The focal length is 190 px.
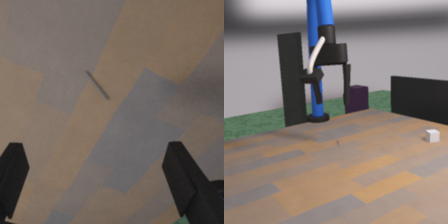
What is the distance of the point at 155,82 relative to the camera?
22.2 cm

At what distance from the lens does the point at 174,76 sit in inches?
8.62

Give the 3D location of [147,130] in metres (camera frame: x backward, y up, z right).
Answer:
(-0.261, -0.025, 0.047)

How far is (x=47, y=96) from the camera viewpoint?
22.7 cm

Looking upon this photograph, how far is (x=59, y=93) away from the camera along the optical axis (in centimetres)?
22.6

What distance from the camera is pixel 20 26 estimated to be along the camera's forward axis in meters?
0.18

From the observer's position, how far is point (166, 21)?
187mm

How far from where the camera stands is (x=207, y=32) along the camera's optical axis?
7.65 inches

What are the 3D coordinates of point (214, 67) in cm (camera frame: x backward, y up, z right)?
(-21.4, 4.9, 11.0)

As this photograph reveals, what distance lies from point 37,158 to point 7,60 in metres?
0.16

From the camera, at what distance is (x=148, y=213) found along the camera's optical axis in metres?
0.38

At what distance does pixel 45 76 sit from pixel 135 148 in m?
0.16

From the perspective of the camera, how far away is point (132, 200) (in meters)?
0.35

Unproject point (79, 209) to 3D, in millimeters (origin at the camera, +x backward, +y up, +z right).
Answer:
(-368, -194, -65)
